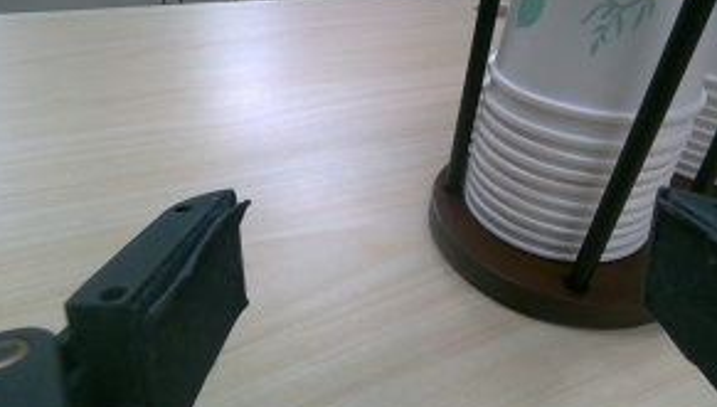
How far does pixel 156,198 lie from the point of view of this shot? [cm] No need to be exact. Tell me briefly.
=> The range from the camera to pixel 156,198 is 23cm.
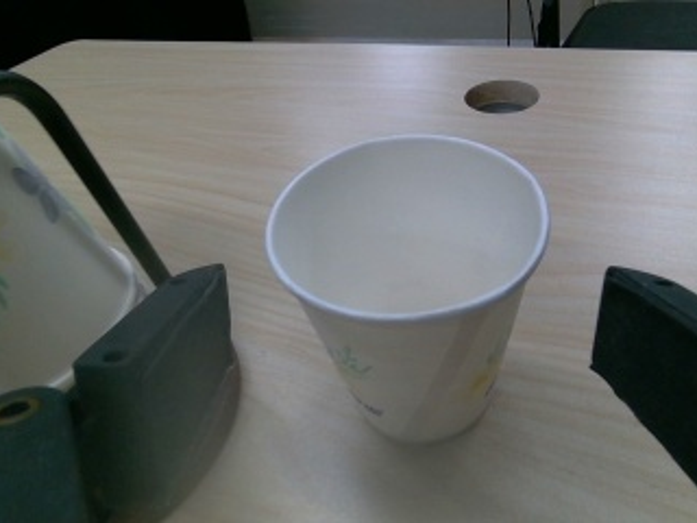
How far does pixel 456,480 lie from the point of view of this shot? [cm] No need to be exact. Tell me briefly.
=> The range from the camera to pixel 456,480 is 15cm.
